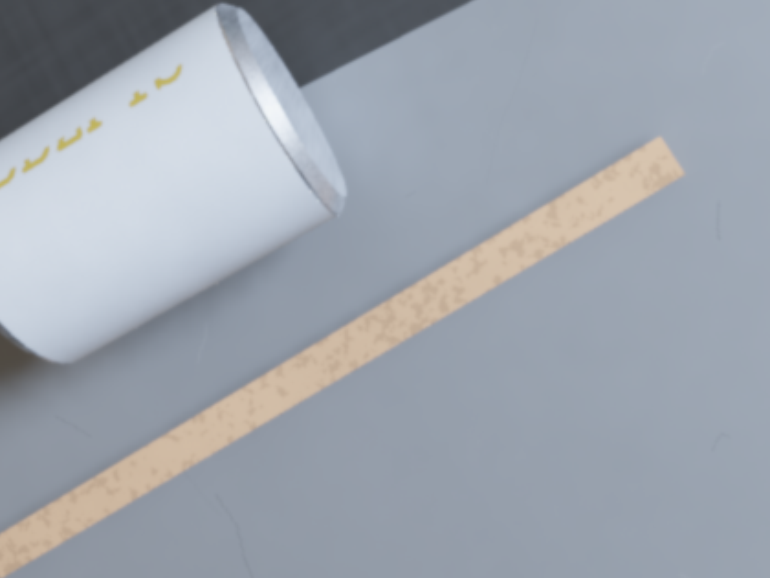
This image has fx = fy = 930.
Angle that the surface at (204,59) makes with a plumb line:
68 deg
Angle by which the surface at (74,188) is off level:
1 deg
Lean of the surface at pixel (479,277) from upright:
90 deg
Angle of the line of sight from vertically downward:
8 deg
